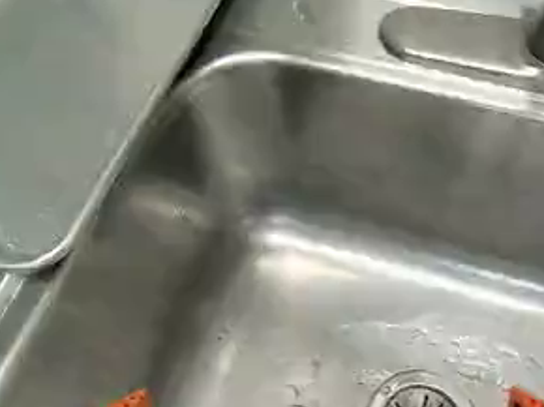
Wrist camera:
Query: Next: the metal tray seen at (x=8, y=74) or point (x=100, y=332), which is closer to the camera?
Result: point (x=100, y=332)
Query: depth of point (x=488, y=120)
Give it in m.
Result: 0.326
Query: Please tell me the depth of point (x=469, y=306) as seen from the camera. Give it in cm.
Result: 42.6
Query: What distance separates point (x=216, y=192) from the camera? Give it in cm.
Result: 41.7
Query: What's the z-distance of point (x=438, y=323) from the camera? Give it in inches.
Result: 16.8
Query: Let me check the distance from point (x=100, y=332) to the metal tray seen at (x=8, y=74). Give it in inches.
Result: 8.1
